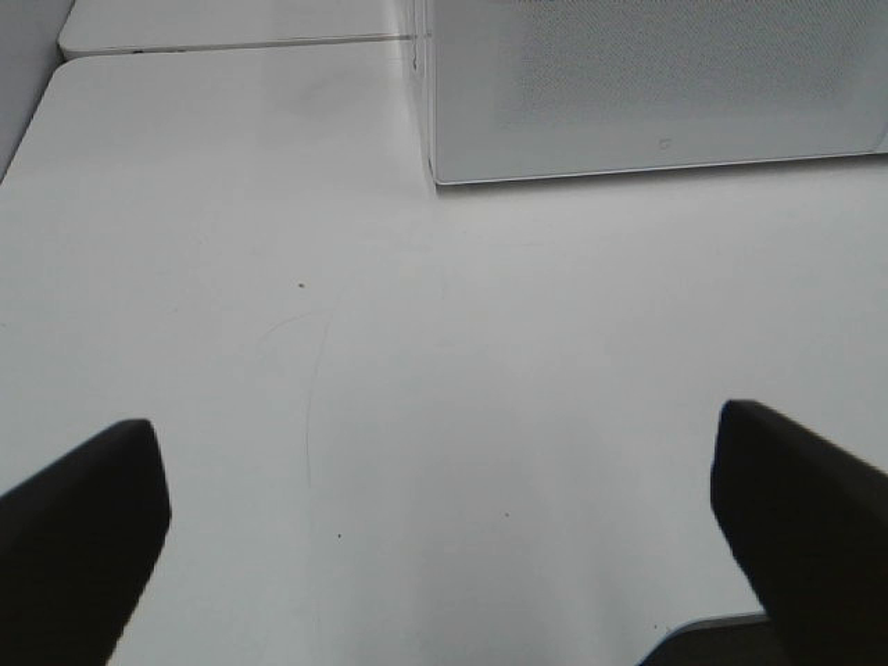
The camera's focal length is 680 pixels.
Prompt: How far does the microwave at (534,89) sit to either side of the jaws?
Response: Roughly 7.0cm right.

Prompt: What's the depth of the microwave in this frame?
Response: About 47.4cm from the camera.

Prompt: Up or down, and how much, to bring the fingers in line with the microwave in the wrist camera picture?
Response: Just 4.2cm up.

